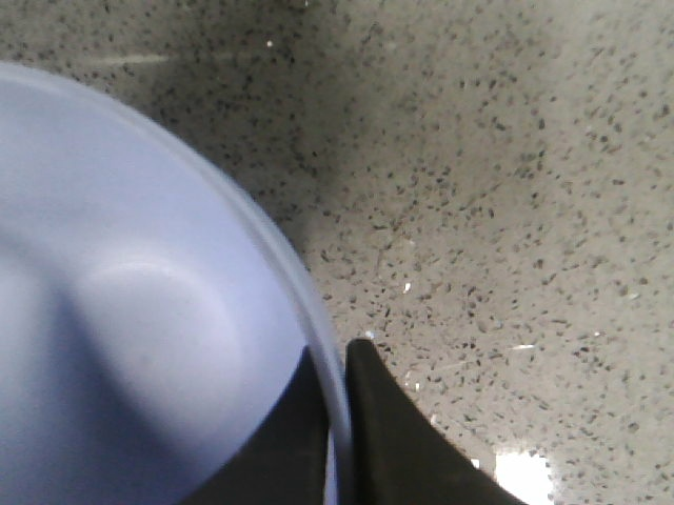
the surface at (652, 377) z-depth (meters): 0.169
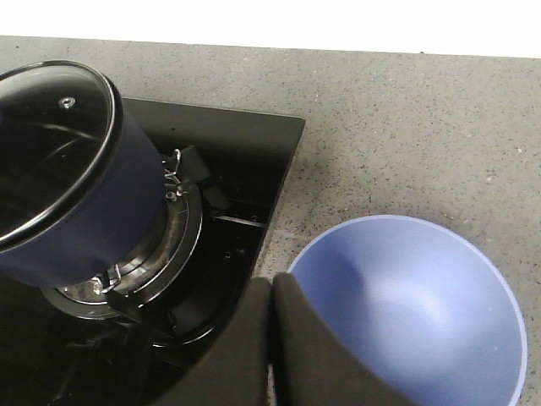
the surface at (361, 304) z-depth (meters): 0.322
